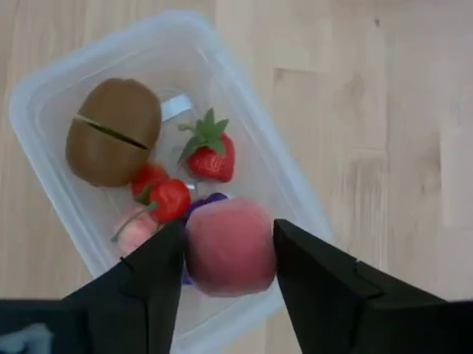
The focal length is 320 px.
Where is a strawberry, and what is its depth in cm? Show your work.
Location: (211, 160)
Endpoints: (205, 116), (209, 177)
Apparent span = √((209 − 205)² + (177 − 116)²) = 61 px
Actual span ≈ 4.0 cm
Depth = focal length × actual span / apparent span = 320 × 4.0 / 61 = 21.0 cm
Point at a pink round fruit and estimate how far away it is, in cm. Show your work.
Location: (231, 245)
Endpoints: (227, 199), (234, 296)
Apparent span = √((234 − 227)² + (296 − 199)²) = 97 px
Actual span ≈ 2.9 cm
Depth = focal length × actual span / apparent span = 320 × 2.9 / 97 = 9.6 cm
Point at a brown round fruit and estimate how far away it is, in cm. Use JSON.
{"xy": [113, 133], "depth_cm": 17.2}
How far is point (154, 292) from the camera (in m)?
0.065
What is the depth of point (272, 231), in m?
0.101
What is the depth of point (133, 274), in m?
0.067
